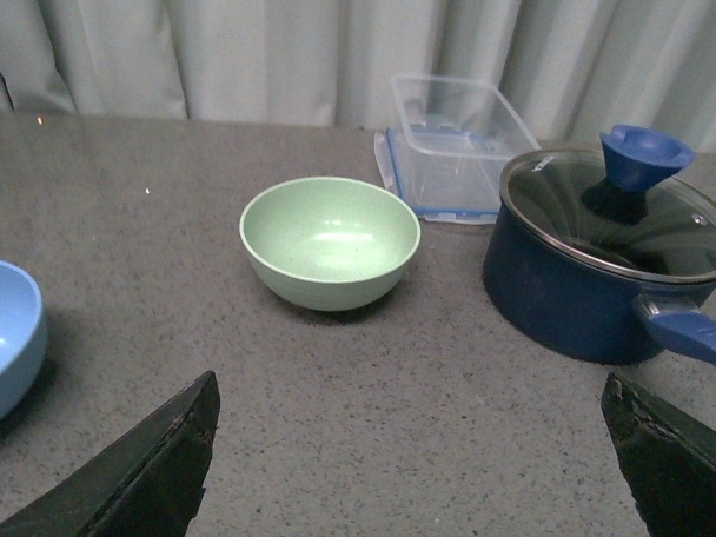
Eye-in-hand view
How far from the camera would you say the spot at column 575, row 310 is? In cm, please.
31.8 cm
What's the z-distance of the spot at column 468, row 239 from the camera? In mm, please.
454 mm
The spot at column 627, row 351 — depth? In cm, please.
33.0 cm
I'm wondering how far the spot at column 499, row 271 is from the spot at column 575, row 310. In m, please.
0.068 m
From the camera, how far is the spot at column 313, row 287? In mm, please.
308 mm
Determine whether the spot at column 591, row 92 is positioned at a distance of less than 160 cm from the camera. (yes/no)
yes
